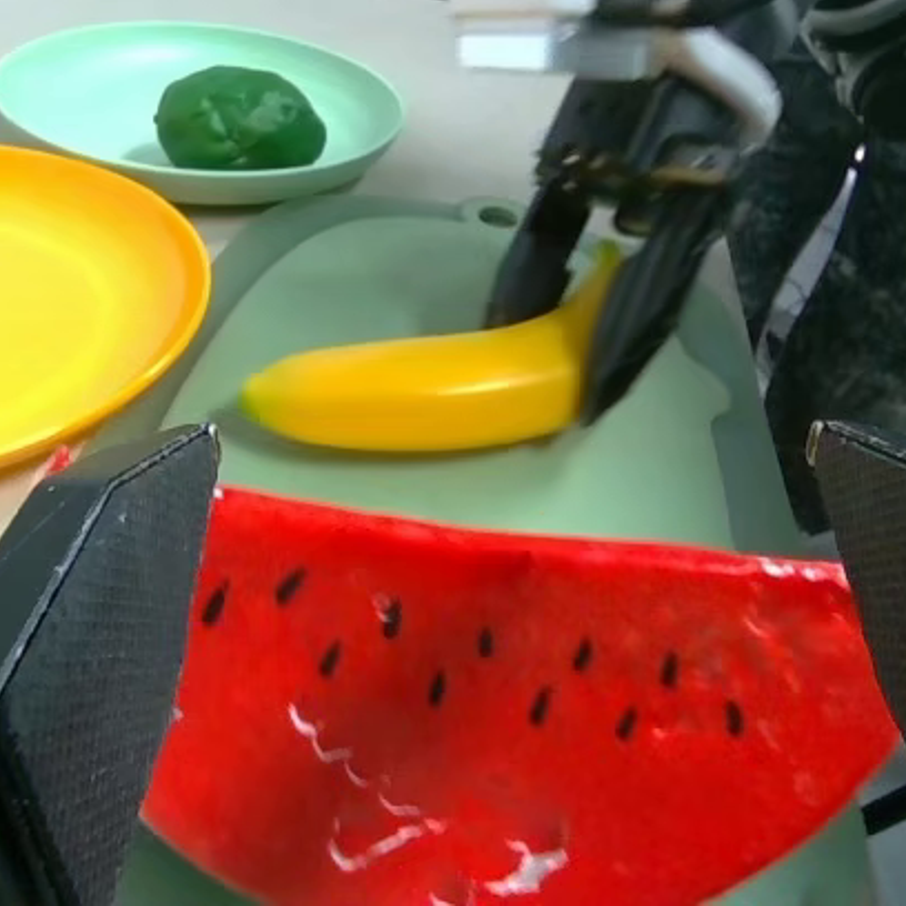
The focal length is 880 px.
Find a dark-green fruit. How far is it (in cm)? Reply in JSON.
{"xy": [227, 116], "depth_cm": 36.8}
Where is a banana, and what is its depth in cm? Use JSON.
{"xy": [498, 385], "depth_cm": 25.2}
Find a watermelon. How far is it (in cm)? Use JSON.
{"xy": [429, 716], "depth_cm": 14.3}
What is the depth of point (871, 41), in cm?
33.2
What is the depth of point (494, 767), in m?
0.144
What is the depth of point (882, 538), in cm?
8.8
